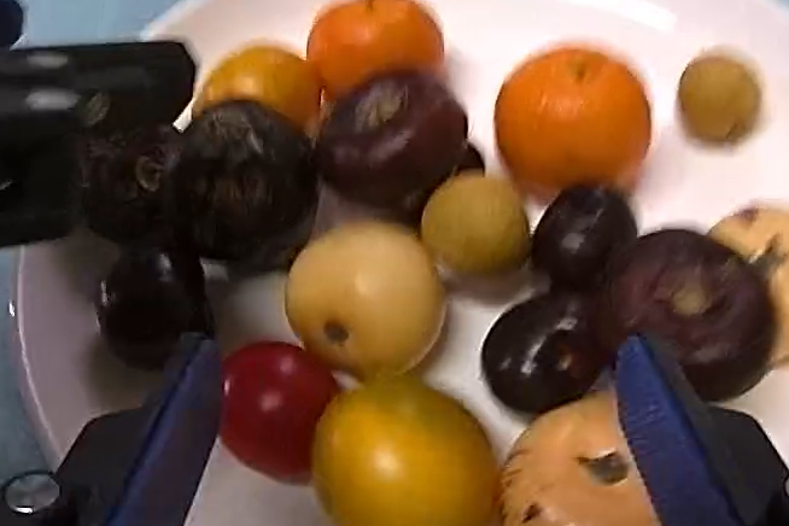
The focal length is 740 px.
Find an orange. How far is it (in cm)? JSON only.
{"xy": [571, 110], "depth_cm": 19.6}
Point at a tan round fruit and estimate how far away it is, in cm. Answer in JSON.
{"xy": [578, 513], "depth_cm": 13.1}
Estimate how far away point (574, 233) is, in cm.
18.0
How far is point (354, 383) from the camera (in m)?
0.17
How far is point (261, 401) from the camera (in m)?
0.16
